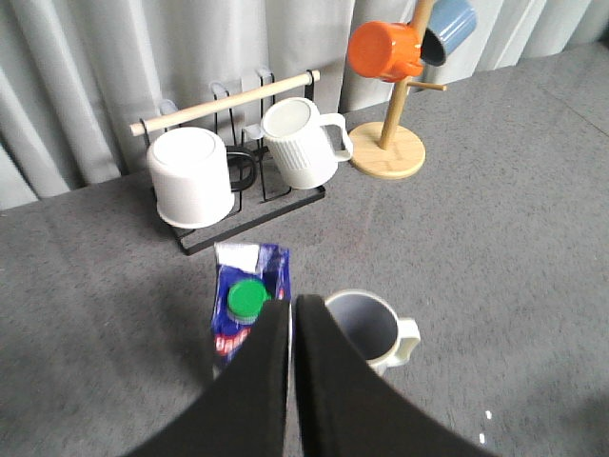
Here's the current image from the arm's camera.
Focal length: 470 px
Query: the depth at the point at x=22, y=139? Report lengths in inches. Answer in JSON.
Result: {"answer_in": 23.9}
Query: How much is the distance from the point at x=476, y=432 to the point at x=233, y=88? Report lengths in inches. Answer in JSON.
Result: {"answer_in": 20.9}
Query: What distance separates the point at x=17, y=350 from the camera? Report lengths in inches. Answer in JSON.
Result: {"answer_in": 21.0}
Query: depth of the point at x=510, y=45
Report lengths in inches. Answer in JSON.
Result: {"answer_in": 37.4}
Query: Which of the point at x=476, y=432 and the point at x=275, y=215 is at the front, depth-wise? Answer in JSON.
Result: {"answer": "point at x=476, y=432"}
Query: How far away does the point at x=44, y=188 sit from the point where this was shot? Report lengths in inches. Answer in JSON.
Result: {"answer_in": 26.6}
Query: what is distance of the point at x=233, y=88 to the camera
Report lengths in inches. Answer in JSON.
Result: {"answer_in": 26.6}
Query: Give me the direct distance from the point at x=275, y=215 to the point at x=44, y=188. Report lengths in inches. Answer in JSON.
Result: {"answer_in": 13.1}
